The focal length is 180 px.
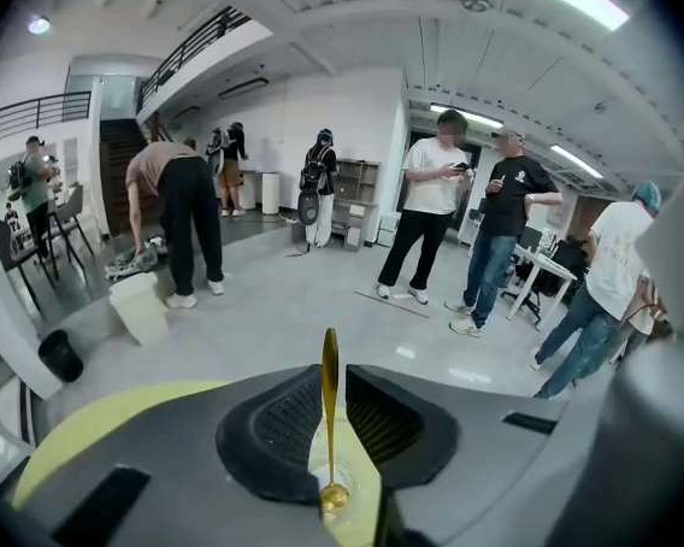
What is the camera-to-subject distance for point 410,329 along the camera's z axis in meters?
1.352

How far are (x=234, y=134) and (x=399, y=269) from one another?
298.1 cm

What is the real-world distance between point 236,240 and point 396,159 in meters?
2.714

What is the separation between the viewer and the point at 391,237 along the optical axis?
2.981m

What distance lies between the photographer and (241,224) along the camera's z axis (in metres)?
2.228

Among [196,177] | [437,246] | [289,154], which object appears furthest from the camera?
[289,154]

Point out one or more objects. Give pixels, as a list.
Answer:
- cup [349, 480]
- spoon [330, 383]

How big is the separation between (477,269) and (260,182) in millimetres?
3598

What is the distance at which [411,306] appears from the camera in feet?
5.308

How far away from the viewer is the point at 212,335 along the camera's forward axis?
1006mm

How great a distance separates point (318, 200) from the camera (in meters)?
2.191

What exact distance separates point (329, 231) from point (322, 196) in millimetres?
485

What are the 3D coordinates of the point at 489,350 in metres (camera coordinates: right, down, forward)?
(1.217, 0.624, 1.205)

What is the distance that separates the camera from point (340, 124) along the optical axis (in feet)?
7.343

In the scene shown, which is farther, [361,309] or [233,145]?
[233,145]

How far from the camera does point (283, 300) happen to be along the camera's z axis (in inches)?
57.13

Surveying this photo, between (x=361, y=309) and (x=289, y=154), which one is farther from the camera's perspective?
(x=289, y=154)

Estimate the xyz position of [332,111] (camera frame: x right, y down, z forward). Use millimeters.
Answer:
(-107, -2413, 2171)
